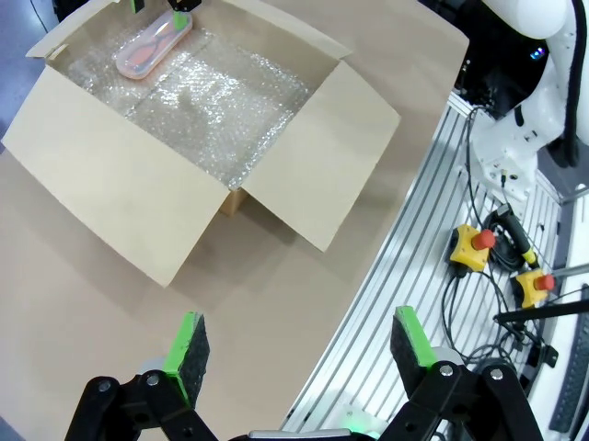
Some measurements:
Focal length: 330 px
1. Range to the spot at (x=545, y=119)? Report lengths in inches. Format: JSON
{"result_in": 21.4}
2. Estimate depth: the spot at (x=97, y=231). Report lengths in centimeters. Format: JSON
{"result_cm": 33.7}
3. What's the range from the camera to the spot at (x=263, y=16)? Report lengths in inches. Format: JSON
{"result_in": 17.2}
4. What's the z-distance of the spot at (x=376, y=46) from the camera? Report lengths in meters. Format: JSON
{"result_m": 0.593}
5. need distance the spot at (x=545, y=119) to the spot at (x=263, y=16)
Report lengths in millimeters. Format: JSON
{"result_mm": 600}
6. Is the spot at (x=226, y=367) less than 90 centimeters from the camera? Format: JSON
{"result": true}
